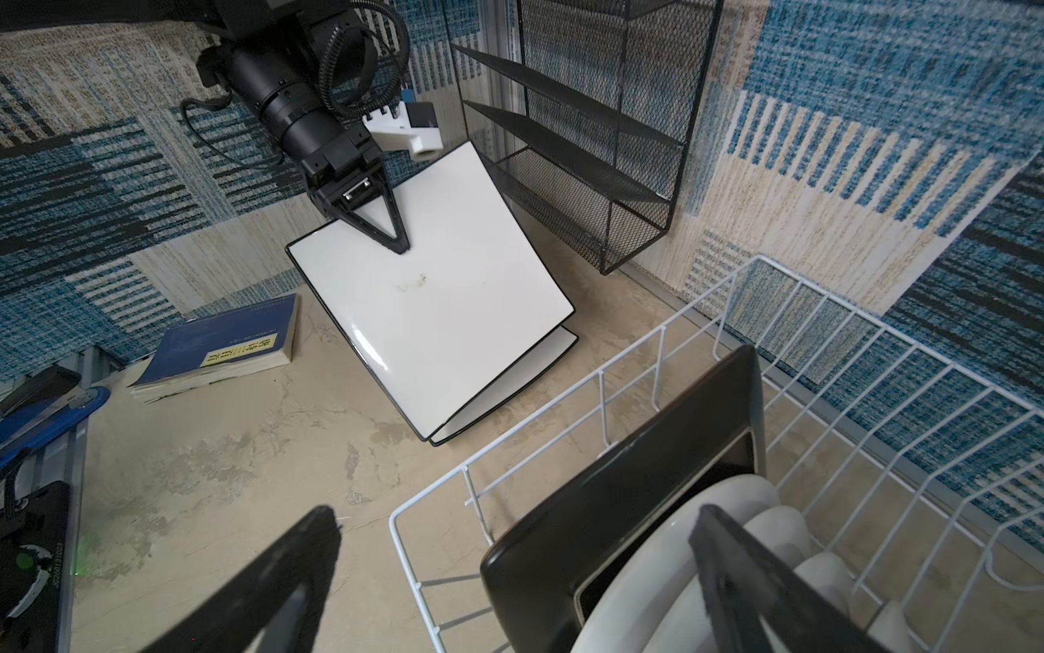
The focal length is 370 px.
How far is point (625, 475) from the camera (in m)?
0.183
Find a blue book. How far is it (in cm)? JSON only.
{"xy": [234, 343], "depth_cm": 50.8}
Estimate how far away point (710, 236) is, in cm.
48.3
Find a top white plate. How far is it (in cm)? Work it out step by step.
Pixel: (440, 311)
Edge pixels: (352, 345), (526, 237)
Size in pixels = √((526 − 352)² + (345 − 237)²) = 205 px
Real size ≈ 21.2 cm
Depth = focal length × real size ÷ size in pixels = 370 × 21.2 ÷ 205 = 38.3 cm
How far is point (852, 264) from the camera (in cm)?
36.8
